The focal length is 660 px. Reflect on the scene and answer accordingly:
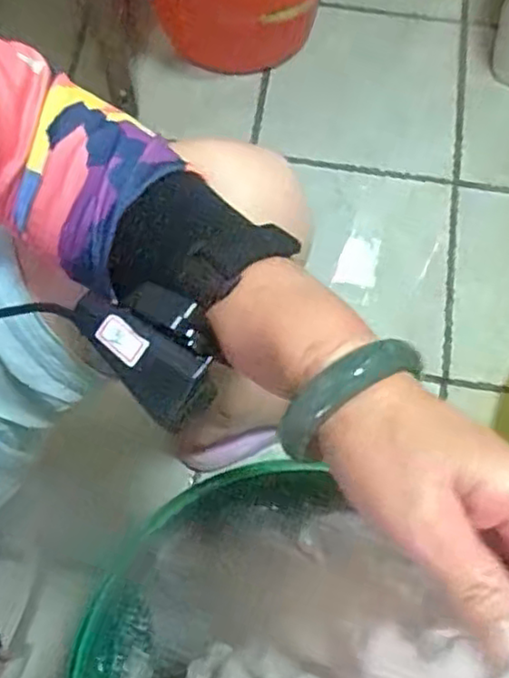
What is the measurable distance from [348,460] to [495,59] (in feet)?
3.45

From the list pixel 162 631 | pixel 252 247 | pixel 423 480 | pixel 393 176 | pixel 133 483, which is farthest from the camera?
pixel 393 176

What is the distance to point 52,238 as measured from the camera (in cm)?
34.5

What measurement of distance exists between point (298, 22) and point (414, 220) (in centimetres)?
32.5

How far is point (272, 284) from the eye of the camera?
0.28m

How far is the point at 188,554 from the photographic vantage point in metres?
0.52

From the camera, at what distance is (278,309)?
0.907ft

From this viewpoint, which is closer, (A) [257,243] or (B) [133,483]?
(A) [257,243]

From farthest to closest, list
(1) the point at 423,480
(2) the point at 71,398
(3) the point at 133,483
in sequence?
(3) the point at 133,483, (2) the point at 71,398, (1) the point at 423,480

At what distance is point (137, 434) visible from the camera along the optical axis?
2.684 feet

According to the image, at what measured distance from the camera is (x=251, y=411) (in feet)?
2.29

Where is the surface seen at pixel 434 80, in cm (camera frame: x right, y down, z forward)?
(27.7, -40.3, 103.2)

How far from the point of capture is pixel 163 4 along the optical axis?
0.95m

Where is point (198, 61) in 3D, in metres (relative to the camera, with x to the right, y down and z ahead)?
(-0.089, -0.434, 1.019)

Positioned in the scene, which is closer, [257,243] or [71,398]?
[257,243]

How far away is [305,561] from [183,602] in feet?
0.32

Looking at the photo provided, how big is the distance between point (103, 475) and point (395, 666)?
63.0cm

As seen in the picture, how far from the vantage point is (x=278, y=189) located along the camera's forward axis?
407 millimetres

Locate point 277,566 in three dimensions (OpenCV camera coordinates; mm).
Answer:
(17, 176, 518)

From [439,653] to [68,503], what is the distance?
67.0 cm

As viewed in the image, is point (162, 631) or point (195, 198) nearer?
point (195, 198)

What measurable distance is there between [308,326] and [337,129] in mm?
854

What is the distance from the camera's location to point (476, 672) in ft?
0.76
